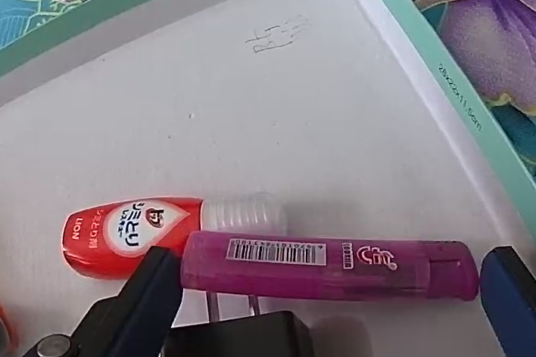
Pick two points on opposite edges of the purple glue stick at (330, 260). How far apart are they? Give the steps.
Real size ≈ 1.7 cm
Opposite edges: (329, 300), (332, 238)
Size in pixels = √((332 − 329)² + (300 − 238)²) = 62 px
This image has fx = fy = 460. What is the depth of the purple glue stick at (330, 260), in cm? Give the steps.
Depth = focal length × real size / size in pixels = 460 × 1.7 / 62 = 12.6 cm
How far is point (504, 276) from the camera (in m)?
0.098
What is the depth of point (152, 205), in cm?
13.8
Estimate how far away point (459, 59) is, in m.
0.176
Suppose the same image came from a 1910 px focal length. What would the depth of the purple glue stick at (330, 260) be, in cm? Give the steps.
Depth = focal length × real size / size in pixels = 1910 × 1.7 / 62 = 52.4 cm
